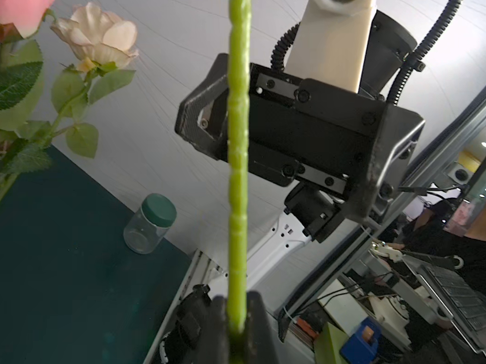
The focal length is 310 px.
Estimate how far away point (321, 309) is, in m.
0.889
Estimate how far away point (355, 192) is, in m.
0.157
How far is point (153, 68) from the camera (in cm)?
78.5
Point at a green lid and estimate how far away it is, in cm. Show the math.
Location: (159, 208)
Opposite edges: (146, 197), (172, 223)
Apparent size = sqrt((172 - 146)^2 + (223 - 197)^2) = 37 px
True size: about 8.0 cm
Distance from the camera = focal length * true size / apparent size = 310 * 8.0 / 37 = 67.0 cm
